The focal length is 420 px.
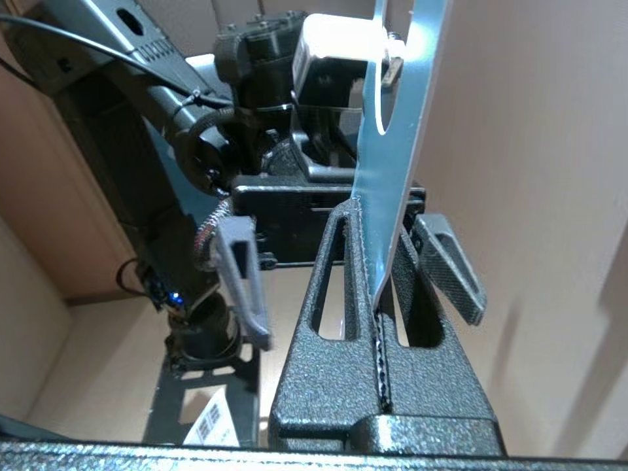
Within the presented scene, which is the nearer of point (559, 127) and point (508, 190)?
point (559, 127)

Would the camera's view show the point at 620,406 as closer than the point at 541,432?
Yes

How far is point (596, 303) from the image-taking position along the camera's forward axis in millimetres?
415

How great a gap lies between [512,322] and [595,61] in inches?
15.51

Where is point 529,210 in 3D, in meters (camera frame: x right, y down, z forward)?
(0.263, -0.031, 0.510)

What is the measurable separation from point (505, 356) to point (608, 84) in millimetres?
464

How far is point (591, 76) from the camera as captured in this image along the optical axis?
360 mm

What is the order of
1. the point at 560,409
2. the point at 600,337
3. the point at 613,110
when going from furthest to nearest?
the point at 560,409 > the point at 600,337 > the point at 613,110

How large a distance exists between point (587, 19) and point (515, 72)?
133mm

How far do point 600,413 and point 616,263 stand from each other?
18.2 centimetres

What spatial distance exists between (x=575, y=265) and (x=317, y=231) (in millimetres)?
347

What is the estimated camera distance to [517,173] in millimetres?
526

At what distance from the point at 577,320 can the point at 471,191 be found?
286 mm

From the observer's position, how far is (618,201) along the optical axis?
358 mm

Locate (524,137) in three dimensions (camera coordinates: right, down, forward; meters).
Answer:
(0.247, -0.115, 0.489)

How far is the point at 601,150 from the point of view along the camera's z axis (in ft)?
1.201

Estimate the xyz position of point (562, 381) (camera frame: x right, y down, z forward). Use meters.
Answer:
(0.304, 0.180, 0.508)

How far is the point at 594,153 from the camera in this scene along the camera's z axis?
14.82 inches

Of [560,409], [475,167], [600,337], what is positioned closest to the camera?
[600,337]

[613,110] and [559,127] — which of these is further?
[559,127]

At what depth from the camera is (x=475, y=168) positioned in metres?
0.648

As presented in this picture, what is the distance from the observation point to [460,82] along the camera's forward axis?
642 millimetres

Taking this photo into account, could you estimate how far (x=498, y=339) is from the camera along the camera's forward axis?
690mm
